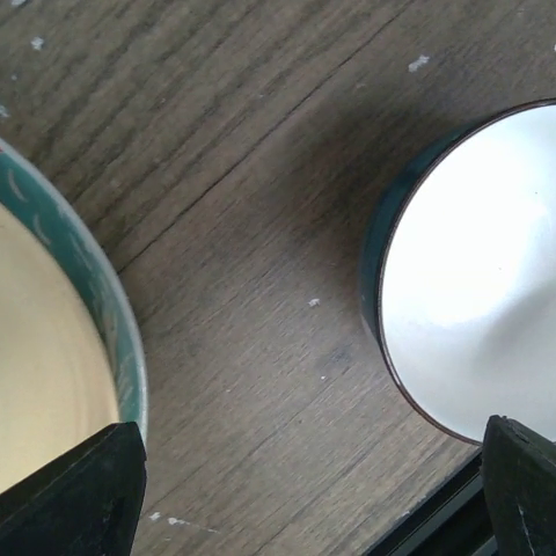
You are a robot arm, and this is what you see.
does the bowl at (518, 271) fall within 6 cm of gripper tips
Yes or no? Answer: No
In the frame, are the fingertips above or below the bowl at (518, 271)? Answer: Below
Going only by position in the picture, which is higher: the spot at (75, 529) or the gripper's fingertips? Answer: The gripper's fingertips
